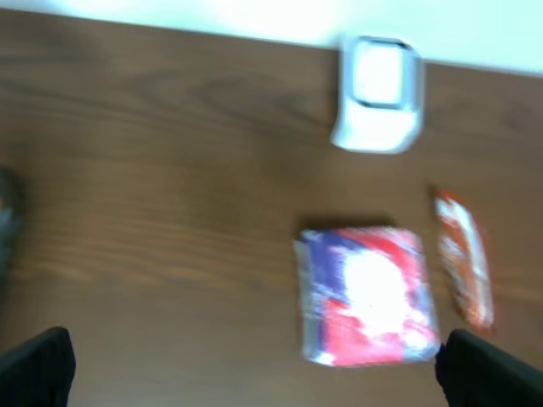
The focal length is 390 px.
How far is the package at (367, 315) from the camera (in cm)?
40.1
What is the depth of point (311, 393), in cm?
40.6
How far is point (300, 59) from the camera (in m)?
0.547
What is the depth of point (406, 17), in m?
0.484
